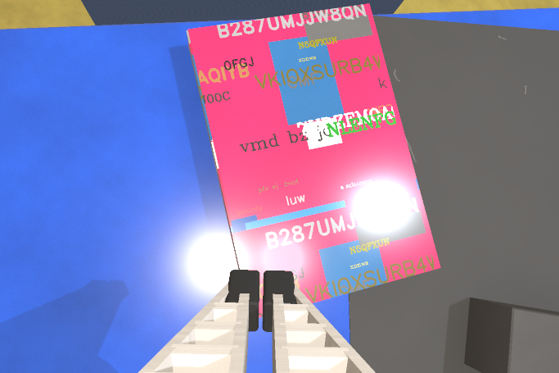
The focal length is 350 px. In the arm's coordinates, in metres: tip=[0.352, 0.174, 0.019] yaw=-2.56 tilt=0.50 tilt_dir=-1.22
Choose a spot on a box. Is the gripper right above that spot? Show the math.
Box: pixel (538, 347)
Spot straight below the gripper: (240, 260)
Gap right in the image ≈ 0.169 m
Gap up in the image ≈ -0.045 m
Image right, in the arm's axes = (cos(yaw), sin(yaw)) = (cos(-2.56), sin(-2.56)) = (-0.836, -0.549)
Image up, in the arm's axes = (-sin(yaw), cos(yaw)) = (0.549, -0.836)
Move = gap right × image right + gap up × image up = 0.169 × (-0.836, -0.549) + (-0.045) × (0.549, -0.836) = (-0.166, -0.055) m
Goal = tip + move = (0.352, 0.174) + (-0.166, -0.055) = (0.186, 0.119) m
Length of the move = √((-0.166)² + (-0.055)²) = 0.175 m
Lined up (within 0.02 m)? 0.175 ≥ 0.02, so no
